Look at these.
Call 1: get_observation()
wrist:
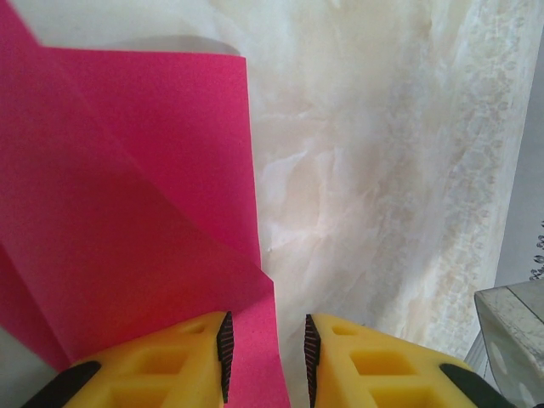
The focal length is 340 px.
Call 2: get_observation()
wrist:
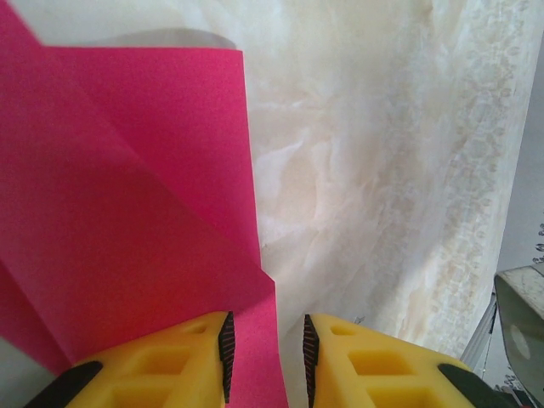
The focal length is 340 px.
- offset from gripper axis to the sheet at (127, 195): 1.1 inches left and 1.7 inches up
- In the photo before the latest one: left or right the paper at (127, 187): Left
